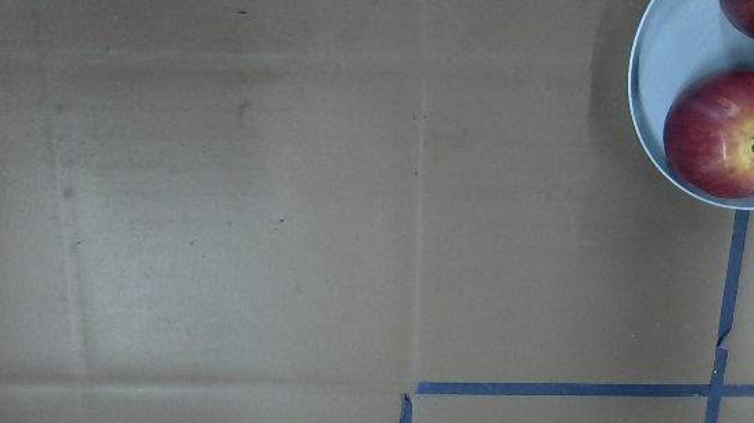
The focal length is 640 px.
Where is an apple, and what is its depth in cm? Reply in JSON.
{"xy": [735, 132], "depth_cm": 37.7}
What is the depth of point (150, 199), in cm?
44.7
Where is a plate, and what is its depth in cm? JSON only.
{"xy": [685, 39], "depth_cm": 42.3}
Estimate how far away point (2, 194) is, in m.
0.44
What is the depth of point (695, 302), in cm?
47.3
